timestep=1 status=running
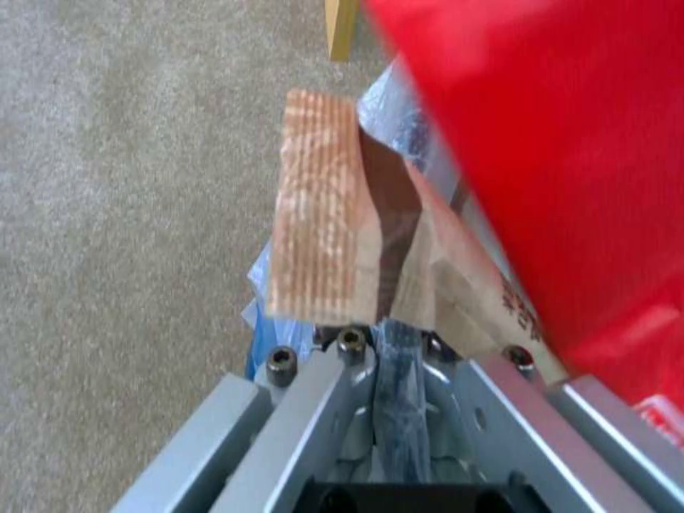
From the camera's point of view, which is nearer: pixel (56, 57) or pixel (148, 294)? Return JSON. {"answer": "pixel (148, 294)"}
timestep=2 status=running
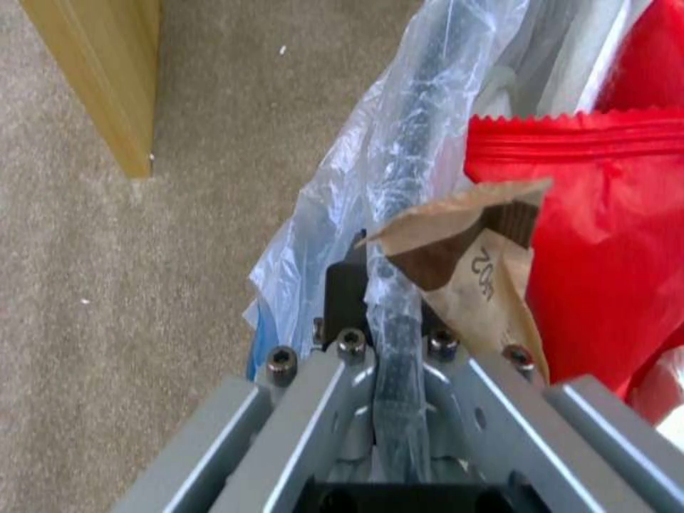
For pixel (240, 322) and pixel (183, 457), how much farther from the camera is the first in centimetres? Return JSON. {"answer_cm": 29.5}
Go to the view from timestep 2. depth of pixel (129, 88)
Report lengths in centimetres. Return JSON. {"answer_cm": 35.2}
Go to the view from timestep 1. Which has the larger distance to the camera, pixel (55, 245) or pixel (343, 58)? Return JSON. {"answer": "pixel (343, 58)"}
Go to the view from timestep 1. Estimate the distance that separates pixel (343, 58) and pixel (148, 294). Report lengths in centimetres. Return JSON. {"answer_cm": 33.9}
